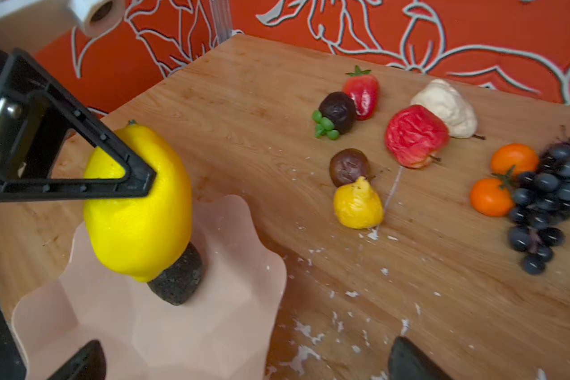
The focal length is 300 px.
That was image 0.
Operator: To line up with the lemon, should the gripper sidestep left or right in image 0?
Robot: Left.
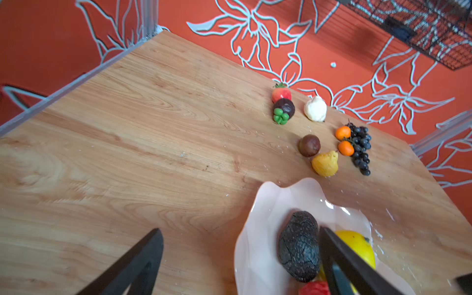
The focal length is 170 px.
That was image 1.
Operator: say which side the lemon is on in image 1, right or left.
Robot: Right.
